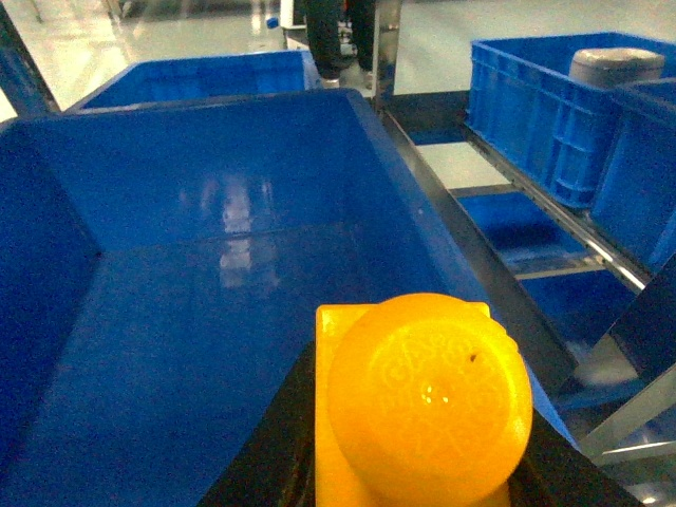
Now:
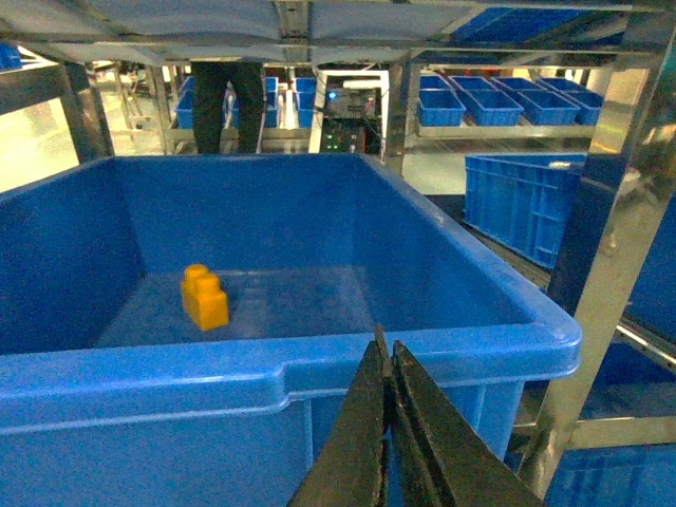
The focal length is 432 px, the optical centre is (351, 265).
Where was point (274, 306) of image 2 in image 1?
[258, 296]
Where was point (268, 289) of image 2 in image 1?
[249, 267]
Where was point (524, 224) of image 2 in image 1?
[542, 147]
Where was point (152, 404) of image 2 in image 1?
out of view
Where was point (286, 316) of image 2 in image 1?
[274, 310]
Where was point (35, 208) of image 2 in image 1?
out of view
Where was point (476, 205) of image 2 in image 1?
[483, 107]
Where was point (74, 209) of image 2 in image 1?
out of view
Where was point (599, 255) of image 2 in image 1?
out of view
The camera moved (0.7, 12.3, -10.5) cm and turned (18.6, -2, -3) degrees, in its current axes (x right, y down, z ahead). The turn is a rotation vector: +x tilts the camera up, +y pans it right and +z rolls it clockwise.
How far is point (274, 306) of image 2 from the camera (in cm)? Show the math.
In image 1: (258, 296)
Lens distortion: small
With the camera's turn undone = (258, 296) rotated by (-18.6, 2, 3) degrees = (262, 440)
Shift in y = 440 - 306 = 134 px
Pixels from centre = 440 - 265 = 175 px
Depth = (focal length * move down - pixels from centre * move ahead) / shift = (432 * 12.3 - 175 * (-10.5)) / 134 = (5313.6 - (-1837.5)) / 134 = 7151.1 / 134 = 53.4 cm
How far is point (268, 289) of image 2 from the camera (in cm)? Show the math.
In image 1: (249, 267)
Lens distortion: small
With the camera's turn undone = (249, 267) rotated by (-18.6, 2, 3) degrees = (256, 407)
Shift in y = 407 - 289 = 118 px
Pixels from centre = 407 - 265 = 142 px
Depth = (focal length * move down - pixels from centre * move ahead) / shift = (432 * 12.3 - 142 * (-10.5)) / 118 = (5313.6 - (-1491)) / 118 = 6804.6 / 118 = 57.7 cm
